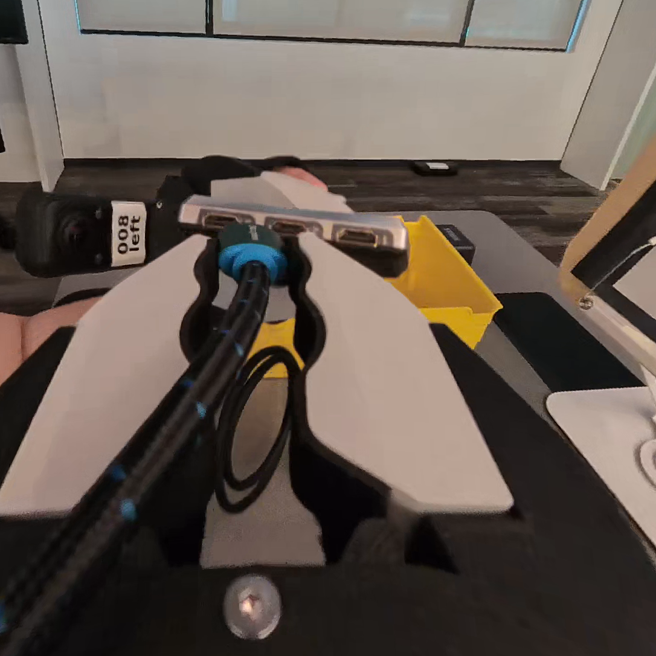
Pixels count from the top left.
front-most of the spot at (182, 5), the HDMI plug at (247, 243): The HDMI plug at (247, 243).
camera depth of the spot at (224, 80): 2.63 metres.
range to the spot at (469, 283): 0.58 metres.
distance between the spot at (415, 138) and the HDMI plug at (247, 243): 3.35 metres.
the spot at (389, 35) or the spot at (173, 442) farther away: The spot at (389, 35).
